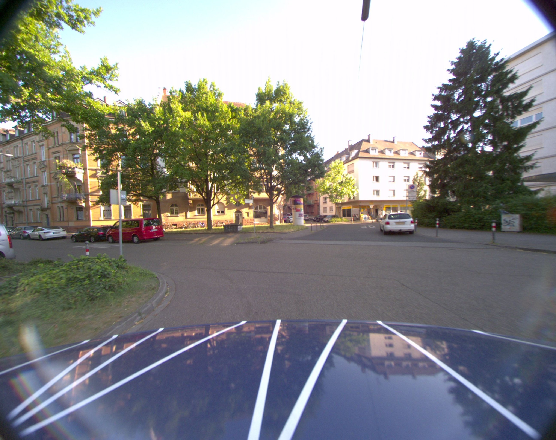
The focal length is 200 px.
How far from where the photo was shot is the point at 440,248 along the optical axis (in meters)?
8.53

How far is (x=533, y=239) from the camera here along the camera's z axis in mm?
9502

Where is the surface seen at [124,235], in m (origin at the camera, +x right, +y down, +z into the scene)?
(-12.20, 1.05, 15.37)

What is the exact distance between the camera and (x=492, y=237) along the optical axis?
1034cm

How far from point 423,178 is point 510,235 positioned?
27525 mm

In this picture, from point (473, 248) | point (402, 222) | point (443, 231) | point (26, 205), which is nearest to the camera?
point (473, 248)

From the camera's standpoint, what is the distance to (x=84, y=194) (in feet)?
90.2

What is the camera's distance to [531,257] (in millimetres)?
6384

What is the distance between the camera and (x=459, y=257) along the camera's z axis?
6731 mm

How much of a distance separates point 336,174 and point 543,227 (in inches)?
1086

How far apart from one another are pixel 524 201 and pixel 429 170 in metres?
6.09

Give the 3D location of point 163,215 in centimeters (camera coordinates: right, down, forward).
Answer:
(-1761, -96, 2963)

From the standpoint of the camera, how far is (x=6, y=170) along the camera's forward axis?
34.6 meters

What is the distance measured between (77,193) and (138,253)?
25658 millimetres

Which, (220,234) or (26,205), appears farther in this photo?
(26,205)

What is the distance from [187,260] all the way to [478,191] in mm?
19018

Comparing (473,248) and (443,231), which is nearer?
(473,248)

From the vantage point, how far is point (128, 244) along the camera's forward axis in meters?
15.6

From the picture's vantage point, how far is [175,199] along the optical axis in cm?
2996

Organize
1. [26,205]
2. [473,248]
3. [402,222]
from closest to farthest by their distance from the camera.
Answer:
[473,248] → [402,222] → [26,205]

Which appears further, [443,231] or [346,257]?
[443,231]

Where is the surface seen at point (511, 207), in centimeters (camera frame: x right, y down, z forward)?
(1438, -90, 1207)

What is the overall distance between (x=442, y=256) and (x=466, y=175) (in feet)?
38.1
